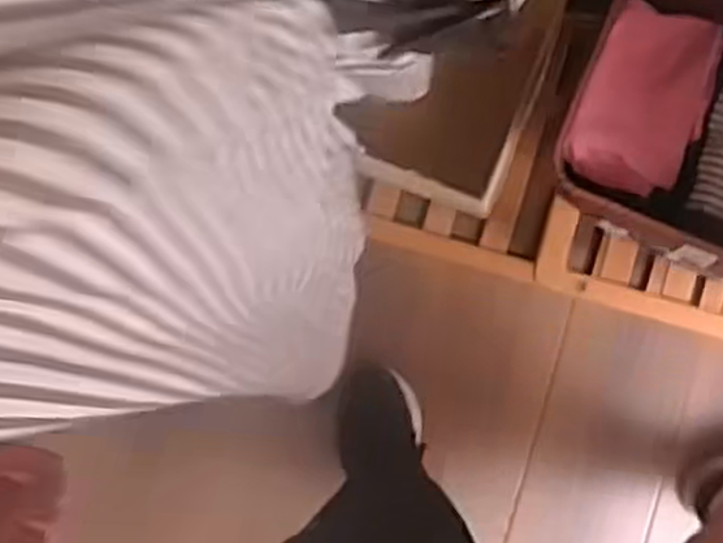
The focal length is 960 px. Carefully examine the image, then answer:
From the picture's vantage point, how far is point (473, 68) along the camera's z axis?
1036mm

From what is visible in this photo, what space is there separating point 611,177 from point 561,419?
44.8 cm

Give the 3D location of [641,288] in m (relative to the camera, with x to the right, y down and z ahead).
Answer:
(0.351, 0.022, 1.162)

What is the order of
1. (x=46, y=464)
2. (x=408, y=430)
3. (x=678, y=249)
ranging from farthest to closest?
(x=408, y=430)
(x=678, y=249)
(x=46, y=464)

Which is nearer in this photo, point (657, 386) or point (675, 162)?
point (675, 162)

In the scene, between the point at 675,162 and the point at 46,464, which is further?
the point at 675,162

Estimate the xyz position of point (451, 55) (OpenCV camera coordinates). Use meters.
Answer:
(0.100, -0.231, 1.028)

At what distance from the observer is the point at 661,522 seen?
1.350 metres

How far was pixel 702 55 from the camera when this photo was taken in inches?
41.94

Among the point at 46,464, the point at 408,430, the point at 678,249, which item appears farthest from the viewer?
the point at 408,430

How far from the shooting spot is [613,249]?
116.5cm

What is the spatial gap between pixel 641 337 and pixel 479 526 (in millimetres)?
358

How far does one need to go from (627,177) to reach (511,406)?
44.3cm

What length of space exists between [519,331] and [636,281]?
0.264 meters

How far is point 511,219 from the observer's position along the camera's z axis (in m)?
1.364

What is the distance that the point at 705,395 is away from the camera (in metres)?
1.343

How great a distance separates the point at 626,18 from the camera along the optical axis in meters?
1.082

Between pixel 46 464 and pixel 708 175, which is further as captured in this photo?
pixel 708 175

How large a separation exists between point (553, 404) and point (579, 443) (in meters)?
0.071

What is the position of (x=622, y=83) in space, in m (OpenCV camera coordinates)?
(0.309, -0.224, 1.099)

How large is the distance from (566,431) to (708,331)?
0.323m

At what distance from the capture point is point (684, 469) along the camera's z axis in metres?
1.345

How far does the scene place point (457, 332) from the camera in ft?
4.572
